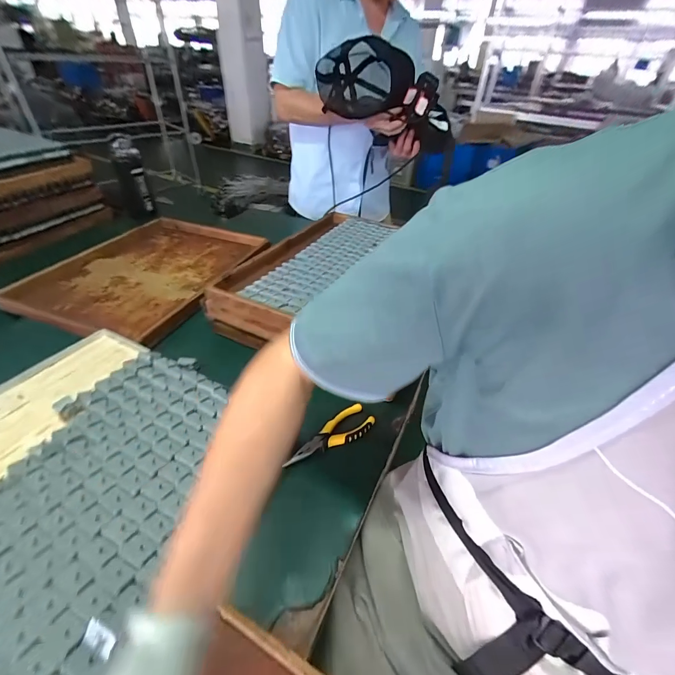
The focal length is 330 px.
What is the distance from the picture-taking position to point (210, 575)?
9.27 inches

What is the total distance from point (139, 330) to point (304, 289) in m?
0.35

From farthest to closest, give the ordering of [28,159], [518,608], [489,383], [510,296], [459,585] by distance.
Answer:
[28,159]
[459,585]
[518,608]
[489,383]
[510,296]

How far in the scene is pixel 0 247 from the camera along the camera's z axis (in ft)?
2.73

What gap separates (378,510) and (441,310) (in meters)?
0.36

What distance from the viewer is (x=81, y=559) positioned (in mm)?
325

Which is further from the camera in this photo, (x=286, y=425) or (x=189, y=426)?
(x=189, y=426)

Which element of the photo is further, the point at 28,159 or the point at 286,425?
the point at 28,159

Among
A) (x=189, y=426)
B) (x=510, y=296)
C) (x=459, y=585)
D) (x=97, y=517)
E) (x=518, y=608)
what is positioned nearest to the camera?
(x=510, y=296)

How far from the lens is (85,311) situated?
0.69m

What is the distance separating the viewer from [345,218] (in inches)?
36.02

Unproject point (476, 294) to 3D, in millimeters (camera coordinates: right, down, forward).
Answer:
(75, -23, 179)

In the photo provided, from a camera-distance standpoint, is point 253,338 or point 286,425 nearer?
point 286,425

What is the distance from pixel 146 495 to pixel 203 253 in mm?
690

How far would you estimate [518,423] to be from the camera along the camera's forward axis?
0.679ft

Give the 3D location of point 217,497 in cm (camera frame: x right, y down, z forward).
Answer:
(-9.8, 13.2, 27.3)

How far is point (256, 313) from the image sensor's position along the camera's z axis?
580mm

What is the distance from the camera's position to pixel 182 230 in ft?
3.29

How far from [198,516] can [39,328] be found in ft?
2.36

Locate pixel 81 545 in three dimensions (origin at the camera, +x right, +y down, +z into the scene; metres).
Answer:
(-0.258, 0.209, 0.334)

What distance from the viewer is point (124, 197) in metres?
1.33

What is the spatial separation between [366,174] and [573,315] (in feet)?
3.55

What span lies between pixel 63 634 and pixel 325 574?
25.1cm
